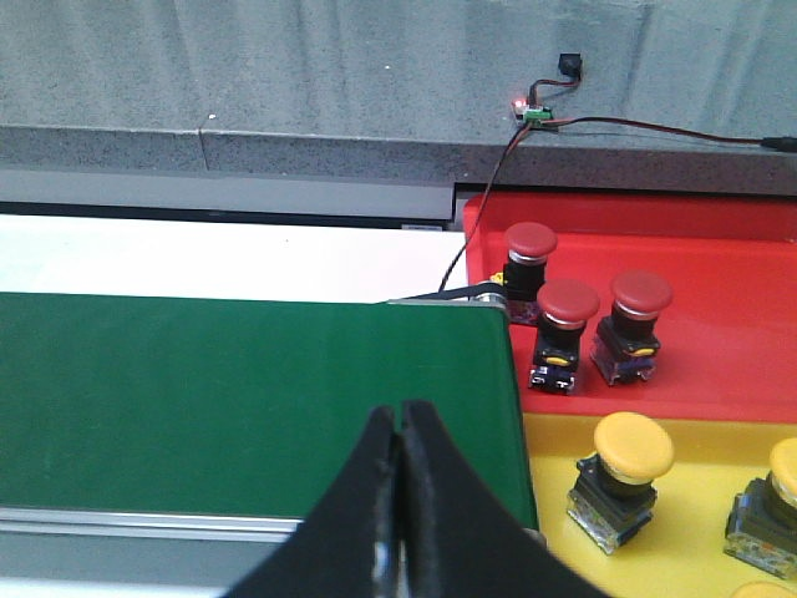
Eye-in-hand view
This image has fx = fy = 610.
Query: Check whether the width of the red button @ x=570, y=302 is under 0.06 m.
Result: Yes.
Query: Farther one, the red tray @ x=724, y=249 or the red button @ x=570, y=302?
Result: The red tray.
